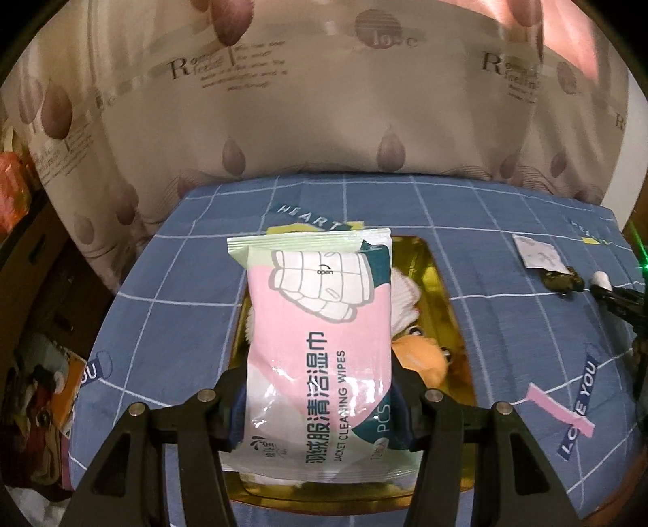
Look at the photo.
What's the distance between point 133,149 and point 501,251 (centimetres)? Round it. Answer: 67
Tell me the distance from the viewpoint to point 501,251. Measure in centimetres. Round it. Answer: 28
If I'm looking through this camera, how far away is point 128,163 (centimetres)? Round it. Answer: 35
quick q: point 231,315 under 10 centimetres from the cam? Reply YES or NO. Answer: NO.
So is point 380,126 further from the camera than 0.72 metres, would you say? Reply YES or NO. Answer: NO.
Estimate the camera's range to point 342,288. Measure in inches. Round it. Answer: 4
